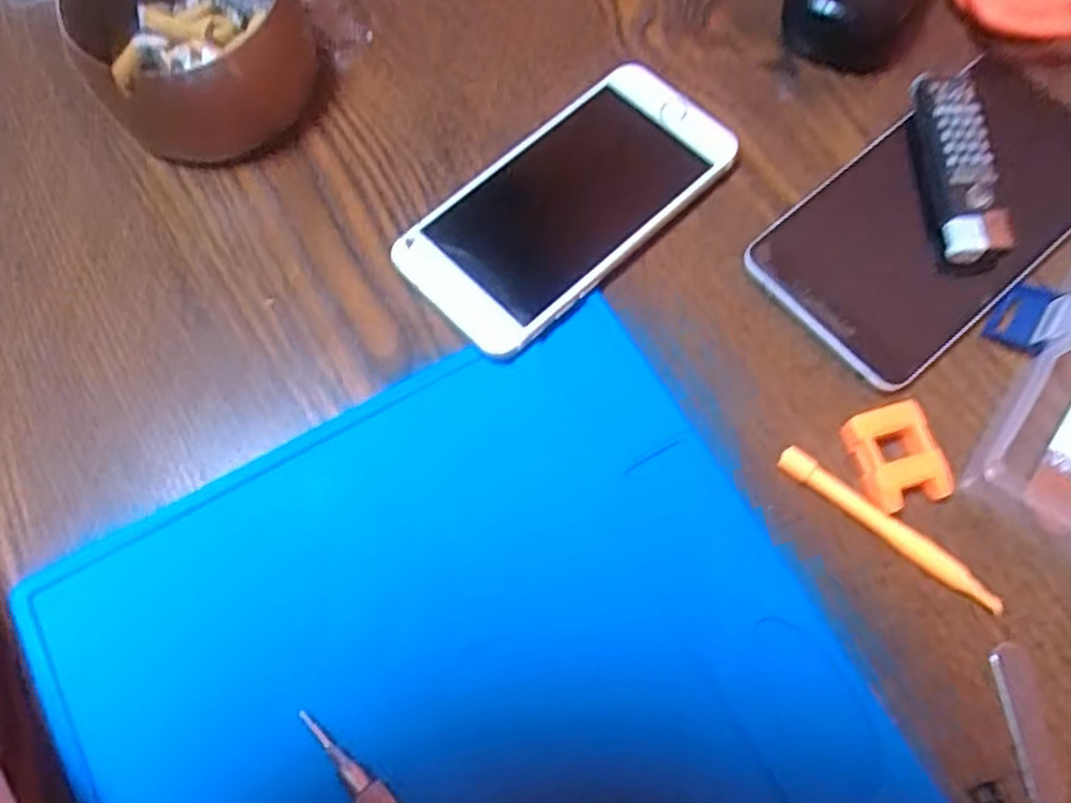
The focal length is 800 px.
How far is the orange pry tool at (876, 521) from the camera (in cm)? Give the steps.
Edges: (781, 453), (1004, 609)
True size across the view ≈ 9.3 cm
Apparent size = sqrt((1004 - 781)^2 + (609 - 453)^2) = 272 px
Distance from the camera = focal length * true size / apparent size = 800 * 9.3 / 272 = 27.4 cm
